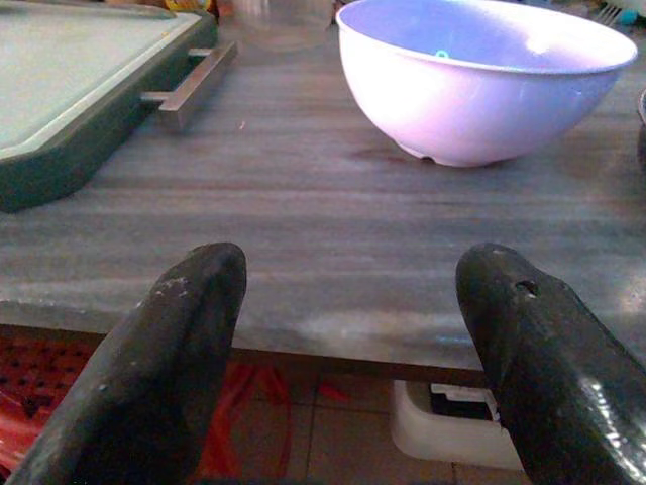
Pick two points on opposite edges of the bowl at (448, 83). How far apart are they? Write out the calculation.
Real size ≈ 11.2 cm
Opposite edges: (348, 83), (614, 83)
Size in pixels = 614 - 348 = 266 px
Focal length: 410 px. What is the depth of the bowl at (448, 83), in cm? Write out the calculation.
Depth = focal length * real size / size in pixels = 410 * 11.2 / 266 = 17.3 cm
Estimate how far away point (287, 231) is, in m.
0.170
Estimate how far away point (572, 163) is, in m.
0.221
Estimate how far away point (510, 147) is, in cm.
18.9
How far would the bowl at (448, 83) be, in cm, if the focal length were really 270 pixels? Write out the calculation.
Depth = focal length * real size / size in pixels = 270 * 11.2 / 266 = 11.4 cm
